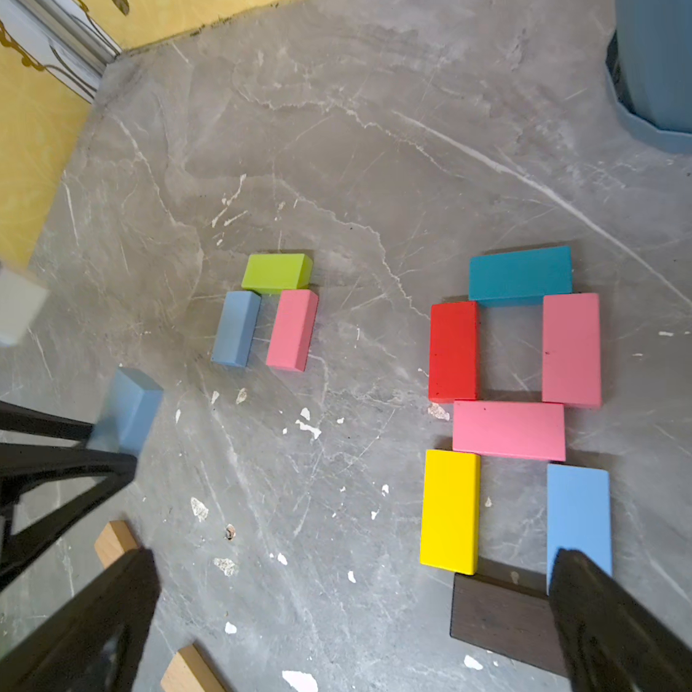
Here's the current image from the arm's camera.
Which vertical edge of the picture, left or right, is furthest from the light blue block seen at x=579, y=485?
left

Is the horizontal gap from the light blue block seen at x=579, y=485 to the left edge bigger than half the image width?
yes

